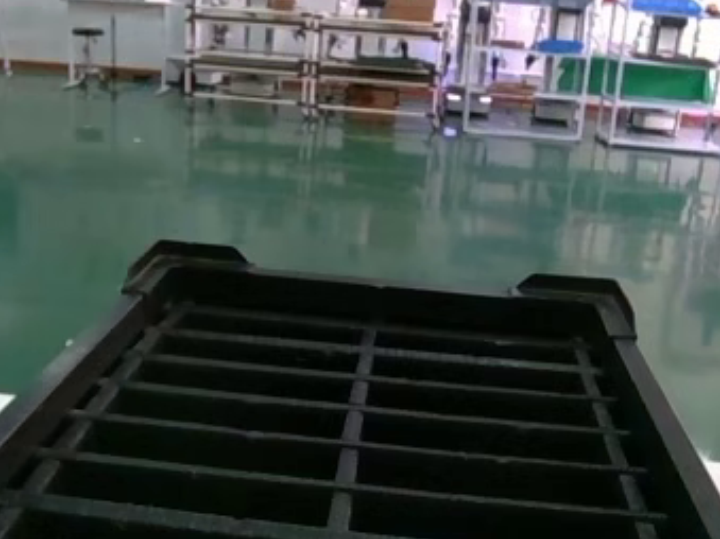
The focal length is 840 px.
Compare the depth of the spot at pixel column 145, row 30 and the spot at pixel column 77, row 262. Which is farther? The spot at pixel column 145, row 30.
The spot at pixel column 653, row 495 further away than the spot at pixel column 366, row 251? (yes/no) No.
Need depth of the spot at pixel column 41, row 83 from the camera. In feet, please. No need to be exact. 21 ft.
